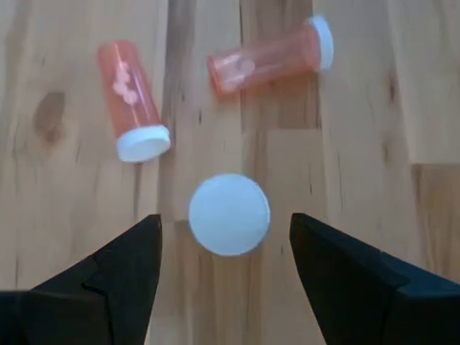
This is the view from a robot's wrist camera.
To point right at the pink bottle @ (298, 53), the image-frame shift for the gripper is up.
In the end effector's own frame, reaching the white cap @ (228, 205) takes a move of zero centimetres to the left, one centimetre up and one centimetre back.
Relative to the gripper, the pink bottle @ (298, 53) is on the right.
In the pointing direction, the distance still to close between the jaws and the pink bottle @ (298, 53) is nine centimetres.
